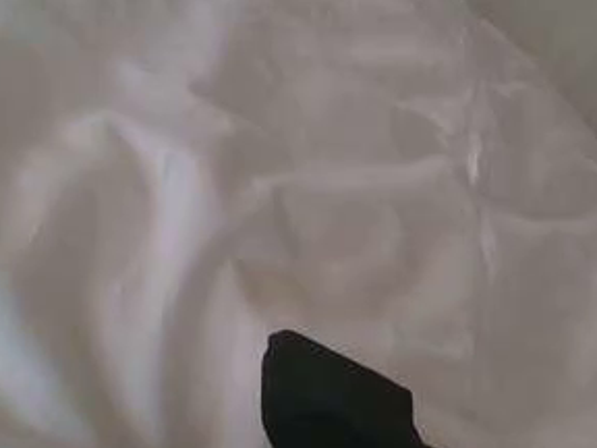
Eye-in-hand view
Tell me the distance from the camera to the spot at pixel 73,359. (in meters)
0.193 meters.
Tell me the distance from the camera to the spot at pixel 1,63. (in meters)
0.269 meters.
Tell me the distance from the camera to the spot at pixel 36,216. (in meters)
0.216 meters.
Tell me the distance from the camera to the spot at pixel 452,366. (in meters)
0.339 meters.
Tell me the distance from the camera to the spot at pixel 490,206. (in meters)
0.553 meters.
